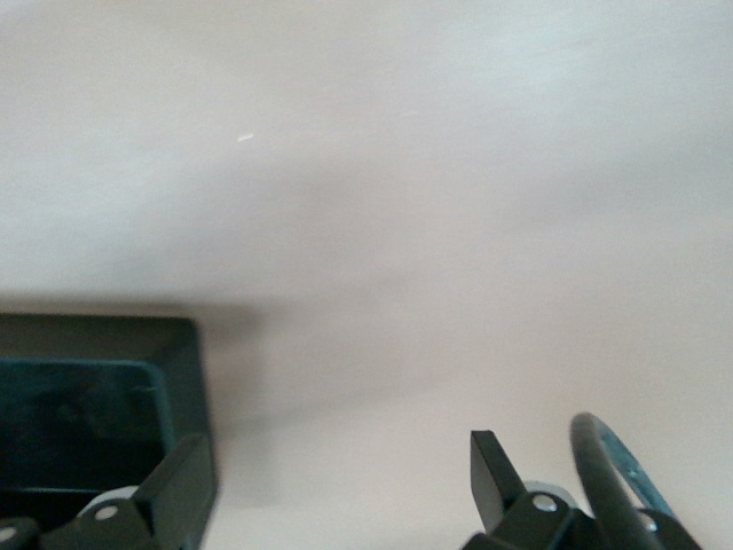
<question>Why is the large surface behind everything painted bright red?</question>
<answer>It isn't red; the surface is a pale, whitish grey.</answer>
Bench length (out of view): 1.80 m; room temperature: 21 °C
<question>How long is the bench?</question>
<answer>1.80 m</answer>
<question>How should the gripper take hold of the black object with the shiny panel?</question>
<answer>Grip it gently by its outer edges and avoid pressing on or scratching the glossy panel.</answer>
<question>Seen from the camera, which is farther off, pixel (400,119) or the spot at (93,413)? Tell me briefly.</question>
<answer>The spot at (93,413) is the farther one.</answer>
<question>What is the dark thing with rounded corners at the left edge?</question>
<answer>I can't tell for sure, but it looks like a black, box-like object with a glossy recessed panel.</answer>
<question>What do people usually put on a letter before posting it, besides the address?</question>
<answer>A postage stamp</answer>
